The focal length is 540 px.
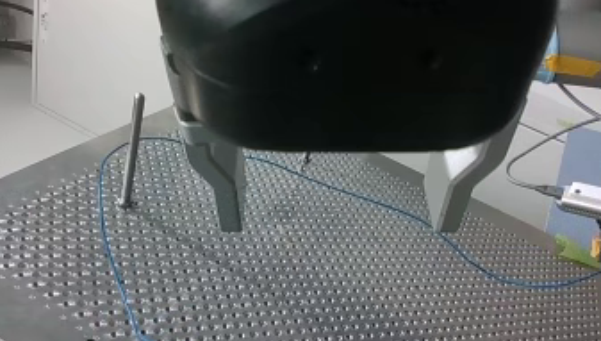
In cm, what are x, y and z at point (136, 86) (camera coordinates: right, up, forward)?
(-55.2, 28.2, 183.8)

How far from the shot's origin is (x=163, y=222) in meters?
0.688

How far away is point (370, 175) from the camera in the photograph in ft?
3.154

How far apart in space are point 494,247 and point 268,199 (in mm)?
382

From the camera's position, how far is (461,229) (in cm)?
89.8

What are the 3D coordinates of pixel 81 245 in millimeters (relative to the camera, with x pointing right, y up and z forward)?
(-249, -85, 613)

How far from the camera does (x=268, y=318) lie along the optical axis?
1.979 feet

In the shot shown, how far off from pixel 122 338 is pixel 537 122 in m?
1.151

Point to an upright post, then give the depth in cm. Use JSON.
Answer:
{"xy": [132, 149], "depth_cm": 65.4}

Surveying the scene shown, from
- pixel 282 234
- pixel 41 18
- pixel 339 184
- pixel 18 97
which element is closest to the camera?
pixel 282 234

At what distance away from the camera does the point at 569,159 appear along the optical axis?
122.7 cm

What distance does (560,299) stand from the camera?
32.00 inches

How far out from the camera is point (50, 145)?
74.47 inches

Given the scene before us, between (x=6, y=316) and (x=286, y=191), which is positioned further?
(x=286, y=191)

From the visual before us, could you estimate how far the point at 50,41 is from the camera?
1.920m

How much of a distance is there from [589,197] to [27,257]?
634 millimetres

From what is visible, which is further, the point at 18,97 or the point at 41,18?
the point at 18,97

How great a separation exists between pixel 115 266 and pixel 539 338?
55.0 centimetres
